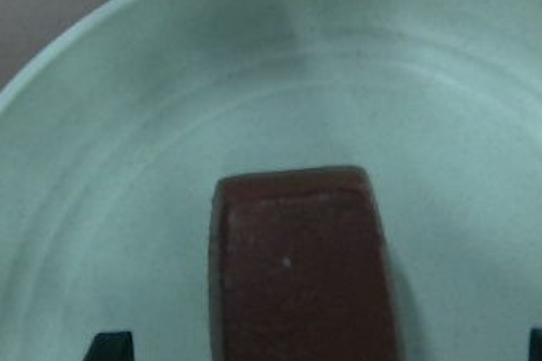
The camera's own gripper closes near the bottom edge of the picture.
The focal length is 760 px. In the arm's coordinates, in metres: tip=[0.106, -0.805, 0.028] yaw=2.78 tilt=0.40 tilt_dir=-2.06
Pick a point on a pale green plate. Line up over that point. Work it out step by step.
Pale green plate: at (477, 118)
Going straight down, the gripper lands at: (327, 357)
Gap right in the image ≈ 0.041 m
Gap up in the image ≈ 0.056 m
Image right, in the arm's axes = (cos(yaw), sin(yaw)) = (cos(2.78), sin(2.78)) = (-0.935, 0.354)
Image up, in the arm's axes = (-sin(yaw), cos(yaw)) = (-0.354, -0.935)
Move = gap right × image right + gap up × image up = 0.041 × (-0.935, 0.354) + 0.056 × (-0.354, -0.935) = (-0.058, -0.038) m
Target = tip + move = (0.106, -0.805) + (-0.058, -0.038) = (0.048, -0.843) m
Distance to move = √((-0.058)² + (-0.038)²) = 0.069 m
Lined up already (within 0.02 m)? 0.069 ≥ 0.02, so no
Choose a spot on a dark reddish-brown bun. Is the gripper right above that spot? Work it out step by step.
Dark reddish-brown bun: at (309, 311)
Going straight down, the gripper lands at: (327, 357)
Gap right in the image ≈ -0.007 m
Gap up in the image ≈ 0.010 m
Image right, in the arm's axes = (cos(yaw), sin(yaw)) = (cos(2.78), sin(2.78)) = (-0.935, 0.354)
Image up, in the arm's axes = (-sin(yaw), cos(yaw)) = (-0.354, -0.935)
Move = gap right × image right + gap up × image up = -0.007 × (-0.935, 0.354) + 0.010 × (-0.354, -0.935) = (0.003, -0.012) m
Target = tip + move = (0.106, -0.805) + (0.003, -0.012) = (0.109, -0.817) m
Distance to move = √(0.003² + (-0.012)²) = 0.012 m
Lined up (within 0.02 m)? 0.012 < 0.02, so yes
